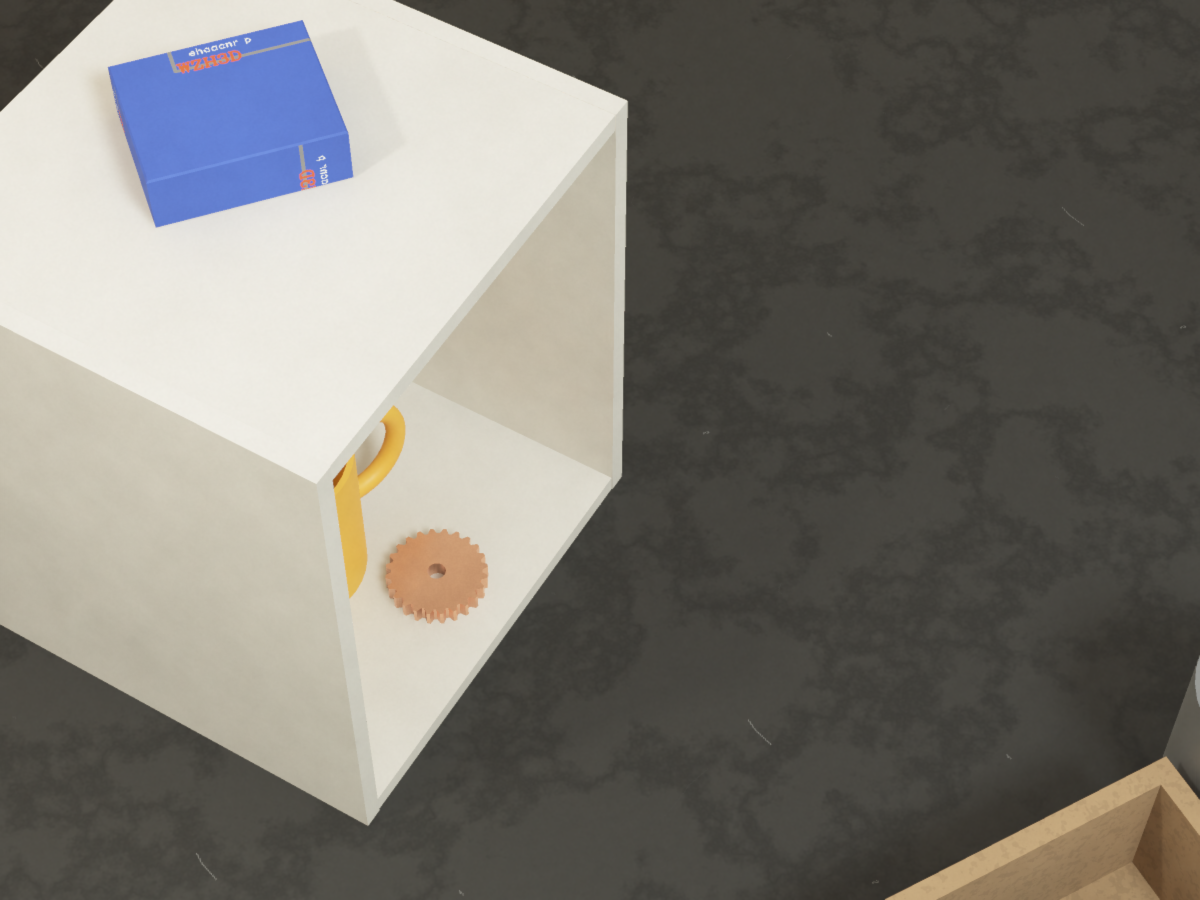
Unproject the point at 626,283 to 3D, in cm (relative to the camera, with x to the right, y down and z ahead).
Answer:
(1.4, -8.9, 135.1)

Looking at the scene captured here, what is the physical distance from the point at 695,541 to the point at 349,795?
223 millimetres

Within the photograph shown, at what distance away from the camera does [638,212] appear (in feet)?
4.533

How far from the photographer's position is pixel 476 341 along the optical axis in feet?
4.065

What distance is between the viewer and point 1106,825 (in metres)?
1.091

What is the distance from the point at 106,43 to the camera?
1.080m

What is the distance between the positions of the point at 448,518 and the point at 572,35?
13.87 inches

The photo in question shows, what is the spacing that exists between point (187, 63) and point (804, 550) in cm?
40.3

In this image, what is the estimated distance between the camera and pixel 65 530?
109.8cm

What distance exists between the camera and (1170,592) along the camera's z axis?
1235 millimetres

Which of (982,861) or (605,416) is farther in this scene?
(605,416)

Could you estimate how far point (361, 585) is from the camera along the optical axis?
4.020 ft

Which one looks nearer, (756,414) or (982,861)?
(982,861)

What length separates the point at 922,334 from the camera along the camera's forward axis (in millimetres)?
1331

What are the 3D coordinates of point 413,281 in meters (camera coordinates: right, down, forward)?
(-0.074, -0.067, 1.001)

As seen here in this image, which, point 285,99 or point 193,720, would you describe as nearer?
point 285,99

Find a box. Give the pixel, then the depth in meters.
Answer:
[231, 123], 1.014 meters

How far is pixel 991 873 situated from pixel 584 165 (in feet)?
1.124
